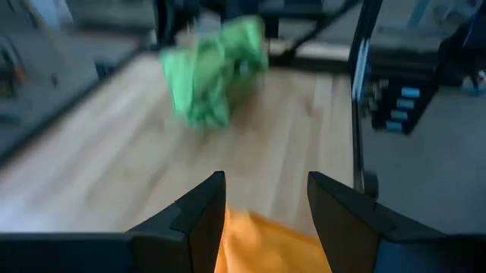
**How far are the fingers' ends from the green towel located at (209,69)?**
About 0.432 meters

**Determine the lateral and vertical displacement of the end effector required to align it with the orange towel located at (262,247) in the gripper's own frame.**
Right 0.006 meters, down 0.129 meters

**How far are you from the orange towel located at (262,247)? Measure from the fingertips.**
About 0.160 meters

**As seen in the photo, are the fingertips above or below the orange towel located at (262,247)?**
Above

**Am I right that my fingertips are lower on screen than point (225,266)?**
No

